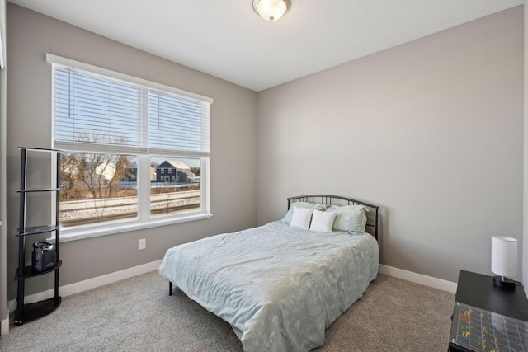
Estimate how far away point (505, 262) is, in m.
1.54
